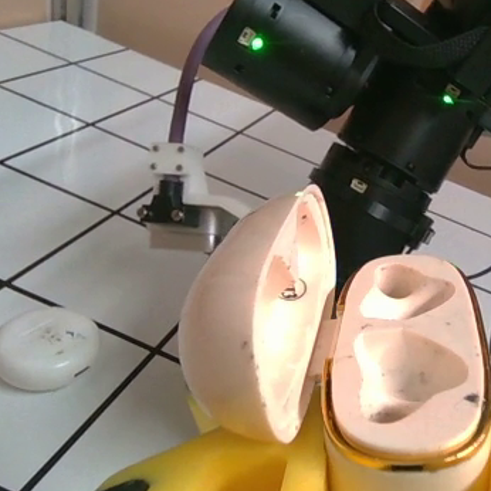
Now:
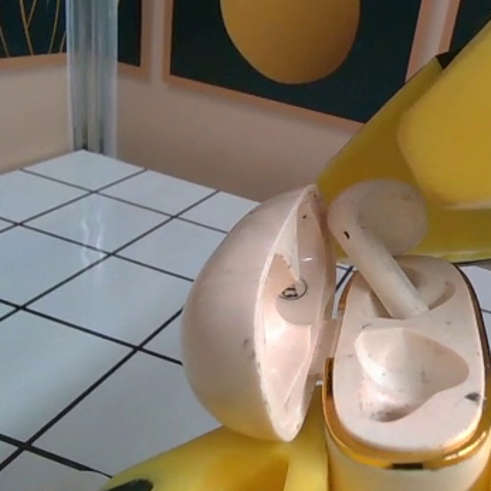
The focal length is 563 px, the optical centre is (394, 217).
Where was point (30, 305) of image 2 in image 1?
[8, 161]
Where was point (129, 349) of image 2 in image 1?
[107, 212]
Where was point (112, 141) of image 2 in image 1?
[93, 14]
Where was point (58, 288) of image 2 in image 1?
[36, 150]
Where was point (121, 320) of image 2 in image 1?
[98, 185]
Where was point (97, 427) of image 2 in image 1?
[73, 276]
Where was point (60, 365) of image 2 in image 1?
[38, 218]
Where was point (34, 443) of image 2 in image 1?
[13, 283]
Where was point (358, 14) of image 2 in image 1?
out of view
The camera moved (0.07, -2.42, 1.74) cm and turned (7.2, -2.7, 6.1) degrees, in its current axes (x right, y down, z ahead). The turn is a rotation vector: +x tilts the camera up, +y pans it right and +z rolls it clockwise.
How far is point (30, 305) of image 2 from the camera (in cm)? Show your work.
Same point in image 1: (8, 161)
Lens distortion: too large to triangulate
Depth ≈ 42.3 cm
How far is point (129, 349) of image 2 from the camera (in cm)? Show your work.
Same point in image 1: (107, 212)
Lens distortion: small
With the camera's turn undone = (107, 212) rotated by (-7.2, 2.7, -6.1) degrees = (142, 311)
Shift in y = 311 - 349 = -38 px
Pixels from centre = 311 - 217 = 94 px
Depth = (focal length · move down - pixels from centre · move ahead) / shift = (563 · (-2.42) - 94 · 1.74) / (-38) = (-1362.46 - 163.56) / (-38) = -1526.02 / (-38) = 40.2 cm
